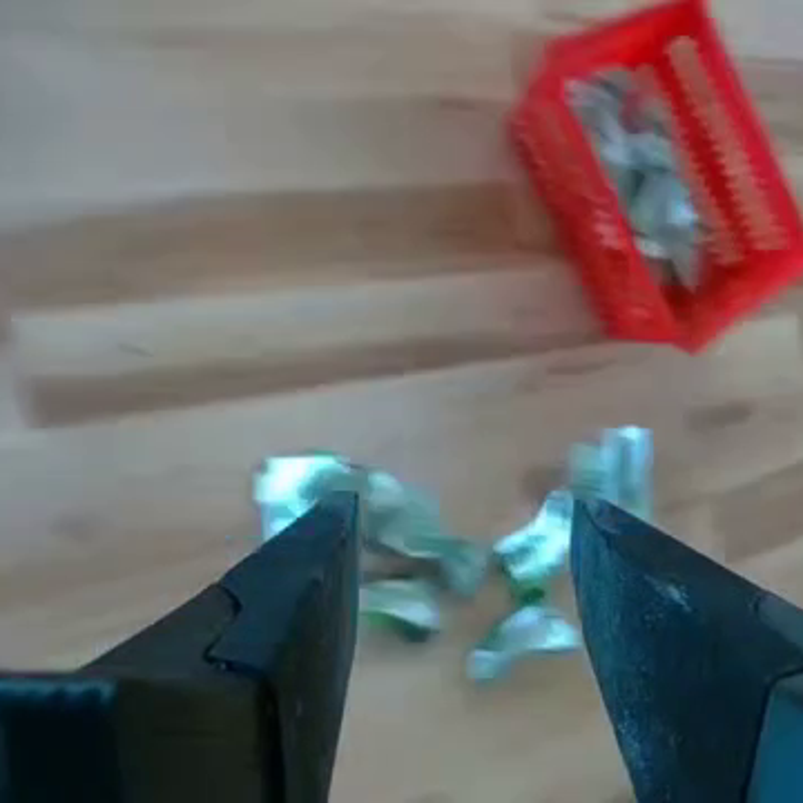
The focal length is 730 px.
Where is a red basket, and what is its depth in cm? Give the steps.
Pixel: (663, 41)
Edge pixels: (560, 227), (761, 130)
Apparent size = sqrt((761 - 560)**2 + (227 - 130)**2) = 223 px
Real size ~ 11.7 cm
Distance = focal length * real size / apparent size = 730 * 11.7 / 223 = 38.3 cm
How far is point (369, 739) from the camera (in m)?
0.304
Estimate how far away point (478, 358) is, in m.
0.347
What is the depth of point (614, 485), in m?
0.363
